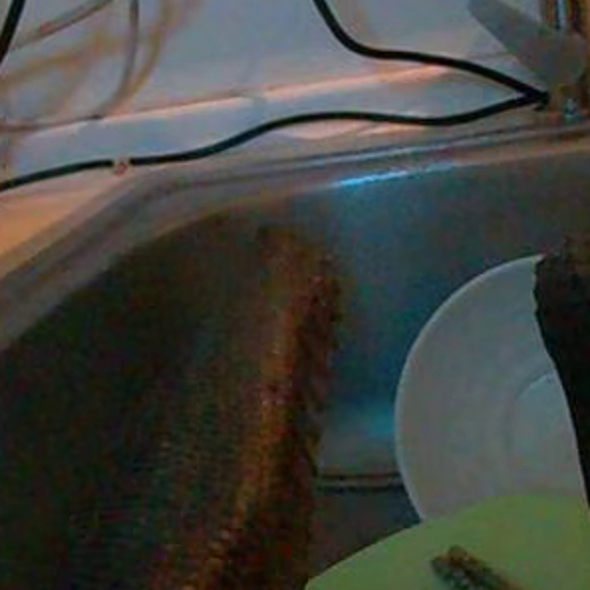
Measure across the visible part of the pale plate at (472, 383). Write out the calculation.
Real size ~ 10.7 cm
Opposite edges: (455, 294), (495, 495)
Size in the image = sqrt((495 - 455)**2 + (495 - 294)**2) = 205 px
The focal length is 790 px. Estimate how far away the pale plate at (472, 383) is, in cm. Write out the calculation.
Distance from the camera = focal length * real size / size in the image = 790 * 10.7 / 205 = 41.2 cm
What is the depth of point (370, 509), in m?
0.428
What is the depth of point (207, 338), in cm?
7.3
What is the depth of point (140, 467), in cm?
6.1
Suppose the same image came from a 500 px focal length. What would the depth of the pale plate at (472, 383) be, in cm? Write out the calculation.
Distance from the camera = focal length * real size / size in the image = 500 * 10.7 / 205 = 26.1 cm
